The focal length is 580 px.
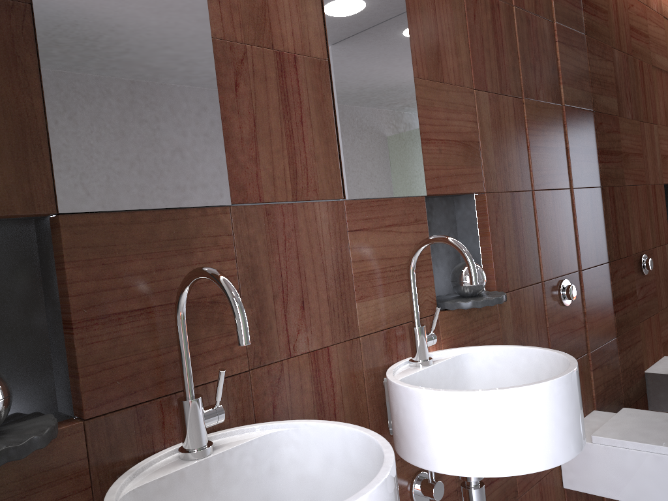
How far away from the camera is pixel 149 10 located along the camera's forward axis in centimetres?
100

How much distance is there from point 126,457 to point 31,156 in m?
0.49

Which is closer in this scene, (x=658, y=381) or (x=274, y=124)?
(x=274, y=124)

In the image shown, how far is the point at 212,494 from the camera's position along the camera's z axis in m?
0.94

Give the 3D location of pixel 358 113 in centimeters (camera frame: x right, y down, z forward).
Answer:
(6, -32, 137)

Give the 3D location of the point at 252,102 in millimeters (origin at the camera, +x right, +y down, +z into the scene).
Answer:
(-163, -294, 1153)

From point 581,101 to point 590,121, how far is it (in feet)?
0.34

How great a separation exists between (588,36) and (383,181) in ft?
5.04

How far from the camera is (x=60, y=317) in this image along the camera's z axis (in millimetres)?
921

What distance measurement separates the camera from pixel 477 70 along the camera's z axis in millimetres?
1785

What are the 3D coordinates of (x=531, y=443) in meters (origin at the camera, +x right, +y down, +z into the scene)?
(0.37, 0.37, 1.10)

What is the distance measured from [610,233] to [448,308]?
3.97 ft

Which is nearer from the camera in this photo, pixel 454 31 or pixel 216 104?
pixel 216 104

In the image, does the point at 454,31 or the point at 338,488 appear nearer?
the point at 338,488

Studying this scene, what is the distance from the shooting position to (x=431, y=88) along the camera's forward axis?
5.27 feet

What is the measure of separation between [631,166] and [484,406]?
1668 mm

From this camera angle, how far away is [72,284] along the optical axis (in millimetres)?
885

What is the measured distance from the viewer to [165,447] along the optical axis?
0.97m

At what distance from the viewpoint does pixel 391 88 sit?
4.82 feet

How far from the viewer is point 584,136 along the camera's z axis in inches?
91.5

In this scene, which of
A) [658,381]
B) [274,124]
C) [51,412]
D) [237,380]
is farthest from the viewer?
[658,381]

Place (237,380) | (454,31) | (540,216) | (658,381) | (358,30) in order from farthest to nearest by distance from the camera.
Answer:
1. (658,381)
2. (540,216)
3. (454,31)
4. (358,30)
5. (237,380)

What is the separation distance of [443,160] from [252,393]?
2.86ft
